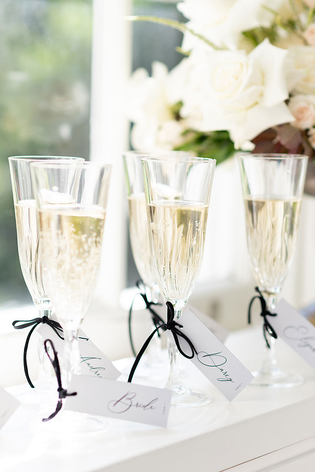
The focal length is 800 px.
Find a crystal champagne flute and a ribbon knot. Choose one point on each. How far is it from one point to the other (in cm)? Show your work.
Crystal champagne flute: pixel (177, 241), depth ≈ 65.1 cm
Ribbon knot: pixel (58, 376), depth ≈ 63.5 cm
Gap across the image ≈ 14.3 cm
Depth gap = 65.1 − 63.5 = 1.6 cm
Total distance = √(gap across the image² + depth gap²) = √(14.3² + 1.6²) = 14.4 cm
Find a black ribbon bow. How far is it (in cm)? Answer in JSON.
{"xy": [175, 333], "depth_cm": 67.4}
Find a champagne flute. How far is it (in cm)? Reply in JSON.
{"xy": [70, 241], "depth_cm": 60.0}
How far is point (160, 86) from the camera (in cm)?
87.8
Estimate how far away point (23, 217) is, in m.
0.657
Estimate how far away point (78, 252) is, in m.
0.604
